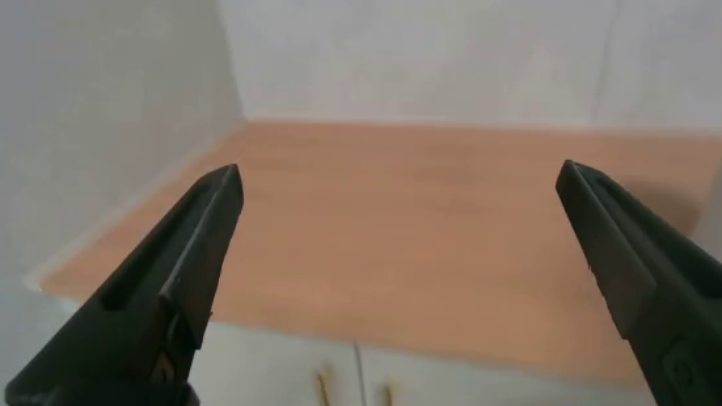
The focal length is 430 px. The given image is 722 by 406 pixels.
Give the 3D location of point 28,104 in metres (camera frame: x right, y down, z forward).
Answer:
(-0.436, -0.130, 0.556)

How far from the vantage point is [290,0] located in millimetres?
853

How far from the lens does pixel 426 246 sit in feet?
1.815

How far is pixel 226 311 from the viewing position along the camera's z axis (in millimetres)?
483

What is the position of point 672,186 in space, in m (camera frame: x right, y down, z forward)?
(0.486, -0.026, 0.633)

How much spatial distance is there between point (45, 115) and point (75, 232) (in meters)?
0.174

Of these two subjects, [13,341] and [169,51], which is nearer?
[13,341]

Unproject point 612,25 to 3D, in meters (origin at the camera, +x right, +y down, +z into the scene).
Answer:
(0.456, -0.321, 0.735)

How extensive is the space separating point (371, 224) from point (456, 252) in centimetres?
13.1

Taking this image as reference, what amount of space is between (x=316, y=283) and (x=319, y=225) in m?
0.123

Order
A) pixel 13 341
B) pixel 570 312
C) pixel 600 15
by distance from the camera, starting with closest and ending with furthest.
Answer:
1. pixel 570 312
2. pixel 13 341
3. pixel 600 15

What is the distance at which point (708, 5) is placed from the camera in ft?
2.248

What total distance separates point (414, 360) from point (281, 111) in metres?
0.722

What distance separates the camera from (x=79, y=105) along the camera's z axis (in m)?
0.629

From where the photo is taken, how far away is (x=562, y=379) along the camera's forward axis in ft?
1.257

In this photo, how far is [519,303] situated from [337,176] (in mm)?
387

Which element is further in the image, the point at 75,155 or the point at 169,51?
the point at 169,51

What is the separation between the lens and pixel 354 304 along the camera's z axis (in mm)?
475

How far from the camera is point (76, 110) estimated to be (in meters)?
0.625

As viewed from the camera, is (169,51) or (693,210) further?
(169,51)

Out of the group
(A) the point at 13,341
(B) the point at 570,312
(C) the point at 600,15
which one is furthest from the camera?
(C) the point at 600,15

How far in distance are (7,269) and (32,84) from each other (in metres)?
0.243

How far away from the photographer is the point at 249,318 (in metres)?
0.469
